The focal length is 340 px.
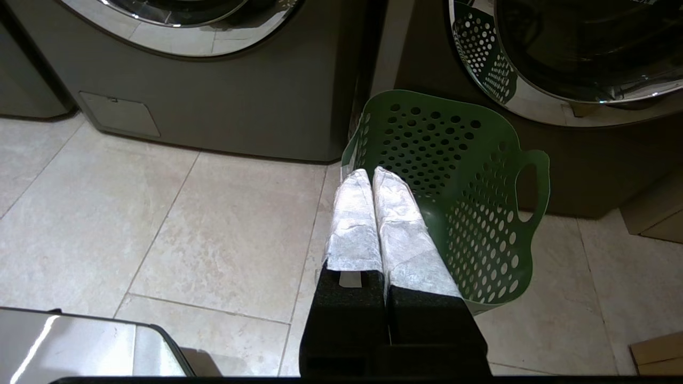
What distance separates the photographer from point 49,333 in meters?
0.419

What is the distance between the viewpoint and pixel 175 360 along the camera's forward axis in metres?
0.422

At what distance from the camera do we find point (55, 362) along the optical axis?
0.405 m

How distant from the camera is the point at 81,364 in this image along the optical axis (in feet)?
1.335

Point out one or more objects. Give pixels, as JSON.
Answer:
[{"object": "basket", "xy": [469, 176]}]

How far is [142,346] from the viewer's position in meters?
0.424

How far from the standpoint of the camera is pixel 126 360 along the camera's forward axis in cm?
41.4
